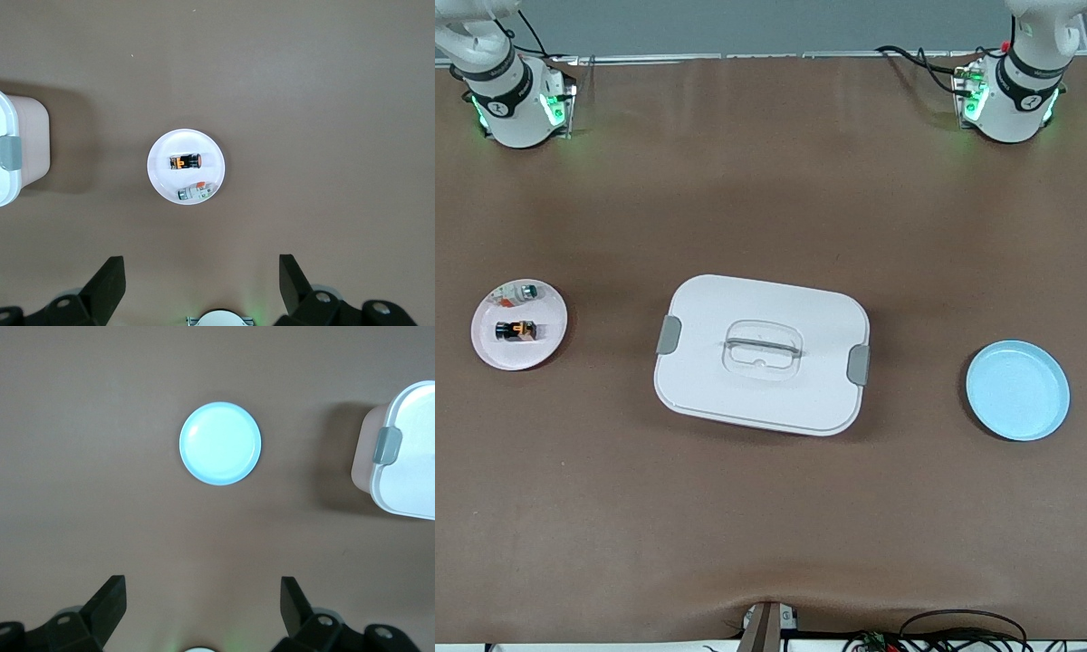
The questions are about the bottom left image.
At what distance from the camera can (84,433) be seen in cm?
61.6

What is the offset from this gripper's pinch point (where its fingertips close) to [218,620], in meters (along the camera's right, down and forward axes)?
(0.009, 0.286, 0.541)

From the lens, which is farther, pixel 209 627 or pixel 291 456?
pixel 209 627

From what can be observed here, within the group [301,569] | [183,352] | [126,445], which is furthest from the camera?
[301,569]

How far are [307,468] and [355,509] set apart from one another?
0.529 ft

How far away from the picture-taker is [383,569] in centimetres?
67.3

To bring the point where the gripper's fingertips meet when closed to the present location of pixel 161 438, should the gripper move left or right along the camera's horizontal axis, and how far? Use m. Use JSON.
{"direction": "left", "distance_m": 0.126}

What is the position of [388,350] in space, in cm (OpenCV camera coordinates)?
(37.3, -31.1, 57.5)

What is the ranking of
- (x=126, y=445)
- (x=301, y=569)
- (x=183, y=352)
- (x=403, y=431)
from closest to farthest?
(x=403, y=431) < (x=183, y=352) < (x=126, y=445) < (x=301, y=569)

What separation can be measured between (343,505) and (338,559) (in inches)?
5.55

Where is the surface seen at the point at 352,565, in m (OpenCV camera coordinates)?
(0.341, 0.189, 0.672)

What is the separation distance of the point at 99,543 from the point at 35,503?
18.6cm

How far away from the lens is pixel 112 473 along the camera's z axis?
63.4 centimetres

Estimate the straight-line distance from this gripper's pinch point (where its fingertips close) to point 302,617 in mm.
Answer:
68

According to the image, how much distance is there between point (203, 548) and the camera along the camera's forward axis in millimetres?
667

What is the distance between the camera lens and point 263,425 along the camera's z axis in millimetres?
609

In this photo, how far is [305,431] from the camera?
2.004ft

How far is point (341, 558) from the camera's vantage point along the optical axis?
0.669m

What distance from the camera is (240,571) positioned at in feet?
2.223

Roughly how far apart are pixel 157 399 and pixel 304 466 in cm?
37.6

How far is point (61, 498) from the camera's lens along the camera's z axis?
64.6 cm

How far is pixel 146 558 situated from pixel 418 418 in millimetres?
649

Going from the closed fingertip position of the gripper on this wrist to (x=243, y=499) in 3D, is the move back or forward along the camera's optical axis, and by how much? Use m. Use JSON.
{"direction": "forward", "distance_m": 0.478}

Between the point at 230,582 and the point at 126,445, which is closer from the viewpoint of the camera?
the point at 126,445

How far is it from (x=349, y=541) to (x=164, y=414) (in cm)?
54.7

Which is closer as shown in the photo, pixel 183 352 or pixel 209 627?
pixel 183 352

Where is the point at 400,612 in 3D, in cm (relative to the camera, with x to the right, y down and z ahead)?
(48.2, 32.3, 69.5)
